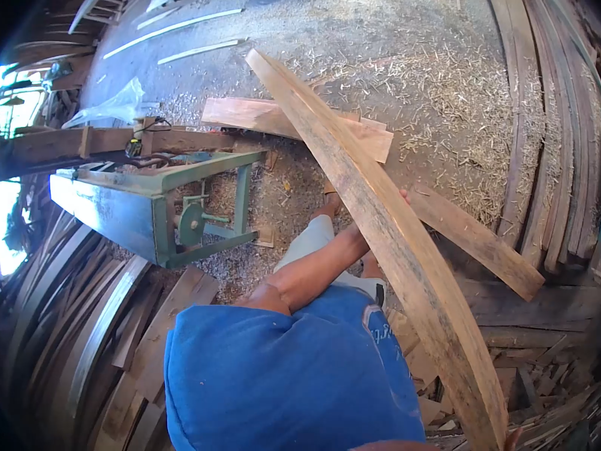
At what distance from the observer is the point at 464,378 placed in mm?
207

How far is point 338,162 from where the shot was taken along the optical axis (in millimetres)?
371

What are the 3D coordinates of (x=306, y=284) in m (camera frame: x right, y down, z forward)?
(0.009, 0.099, 0.378)

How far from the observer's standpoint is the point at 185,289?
1.425 m

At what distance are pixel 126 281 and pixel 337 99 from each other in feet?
5.954

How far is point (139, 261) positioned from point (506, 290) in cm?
260.8

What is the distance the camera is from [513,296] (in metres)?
0.982

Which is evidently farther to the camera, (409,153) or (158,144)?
(409,153)

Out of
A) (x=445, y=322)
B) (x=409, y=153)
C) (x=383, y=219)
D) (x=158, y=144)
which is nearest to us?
(x=445, y=322)

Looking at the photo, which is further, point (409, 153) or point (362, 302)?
point (409, 153)

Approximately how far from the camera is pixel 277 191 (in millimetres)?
1270

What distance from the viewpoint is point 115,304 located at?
1.132m

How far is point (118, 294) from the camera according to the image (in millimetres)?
1200

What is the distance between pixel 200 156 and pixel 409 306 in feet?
3.906

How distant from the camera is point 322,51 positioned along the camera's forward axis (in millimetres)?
986

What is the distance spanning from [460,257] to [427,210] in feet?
1.497

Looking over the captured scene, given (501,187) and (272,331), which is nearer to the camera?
(272,331)

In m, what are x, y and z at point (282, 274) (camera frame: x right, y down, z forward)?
(-0.030, 0.082, 0.381)

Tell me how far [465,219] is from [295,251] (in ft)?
2.781

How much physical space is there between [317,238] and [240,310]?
0.512 meters

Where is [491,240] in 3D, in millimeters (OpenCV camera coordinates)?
(907, 63, 815)

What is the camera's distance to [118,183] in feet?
2.197

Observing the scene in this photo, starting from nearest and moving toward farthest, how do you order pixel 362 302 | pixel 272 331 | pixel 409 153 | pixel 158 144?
pixel 272 331
pixel 362 302
pixel 158 144
pixel 409 153
